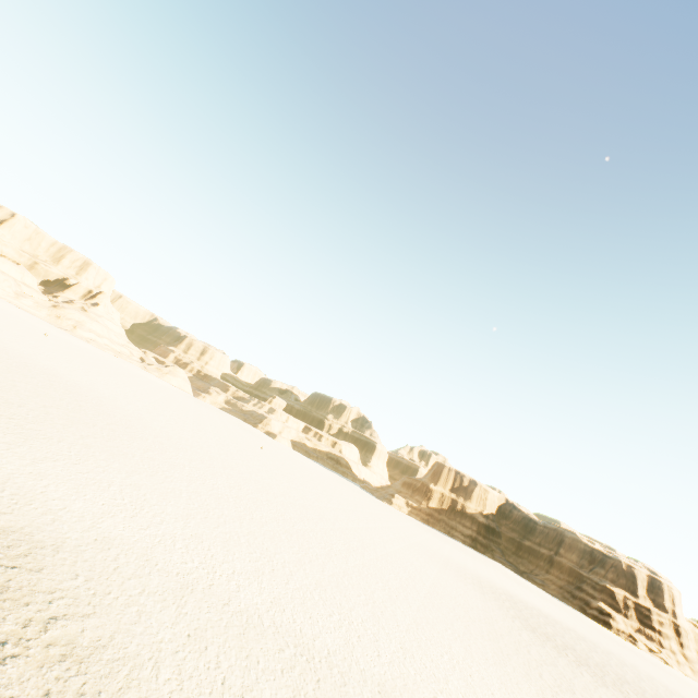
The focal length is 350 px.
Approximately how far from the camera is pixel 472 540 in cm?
7681

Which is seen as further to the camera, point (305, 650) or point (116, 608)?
point (305, 650)

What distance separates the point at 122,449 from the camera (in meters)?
17.5

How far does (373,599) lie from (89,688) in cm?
1282

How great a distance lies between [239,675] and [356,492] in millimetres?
67237

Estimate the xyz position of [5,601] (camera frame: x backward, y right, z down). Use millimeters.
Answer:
(-5941, -5839, 4298)

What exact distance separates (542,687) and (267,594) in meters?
14.5

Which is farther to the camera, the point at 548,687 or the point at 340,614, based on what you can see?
the point at 548,687

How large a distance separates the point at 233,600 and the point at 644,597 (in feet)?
293

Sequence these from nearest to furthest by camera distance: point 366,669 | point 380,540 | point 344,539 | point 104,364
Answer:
point 366,669 < point 344,539 < point 380,540 < point 104,364

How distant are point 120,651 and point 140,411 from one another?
2869 cm

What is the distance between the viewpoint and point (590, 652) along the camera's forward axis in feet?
103

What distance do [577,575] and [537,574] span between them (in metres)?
7.32

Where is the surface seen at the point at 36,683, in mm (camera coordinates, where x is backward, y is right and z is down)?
(-4941, -4424, 4733)

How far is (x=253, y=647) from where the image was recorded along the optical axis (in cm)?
812

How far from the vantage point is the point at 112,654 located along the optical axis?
6.01 meters

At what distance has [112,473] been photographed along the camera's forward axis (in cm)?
1384

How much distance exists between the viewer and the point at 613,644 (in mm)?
47312

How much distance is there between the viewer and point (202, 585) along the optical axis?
952 cm

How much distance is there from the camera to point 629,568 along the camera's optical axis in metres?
67.4

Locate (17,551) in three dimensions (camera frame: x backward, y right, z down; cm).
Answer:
(-720, -683, 417)

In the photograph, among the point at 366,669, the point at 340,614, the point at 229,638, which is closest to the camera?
the point at 229,638

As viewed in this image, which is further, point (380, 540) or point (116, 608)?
point (380, 540)
